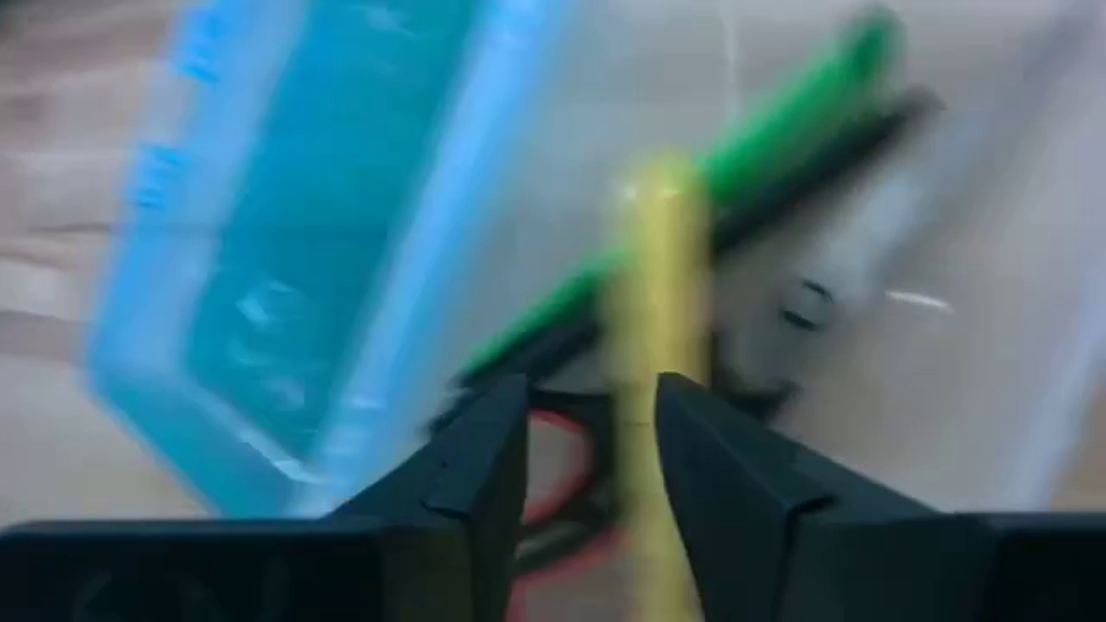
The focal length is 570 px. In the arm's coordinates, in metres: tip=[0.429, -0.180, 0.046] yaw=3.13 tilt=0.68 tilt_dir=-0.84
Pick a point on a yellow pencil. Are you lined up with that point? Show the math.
Yellow pencil: at (657, 294)
Spot straight below the gripper: (682, 400)
Error right in the picture ≈ 0.004 m
Error up in the picture ≈ 0.025 m
Picture right, in the arm's axes = (cos(yaw), sin(yaw)) = (cos(3.13), sin(3.13)) = (-1.000, 0.012)
Picture up, in the arm's axes = (-sin(yaw), cos(yaw)) = (-0.012, -1.000)
Move = error right * picture right + error up * picture up = 0.004 * (-1.000, 0.012) + 0.025 * (-0.012, -1.000) = (-0.004, -0.025) m
Goal = tip + move = (0.429, -0.180) + (-0.004, -0.025) = (0.425, -0.205) m
Distance to move = sqrt((-0.004)^2 + (-0.025)^2) = 0.025 m
Lined up (within 0.02 m)? 0.025 >= 0.02, so no
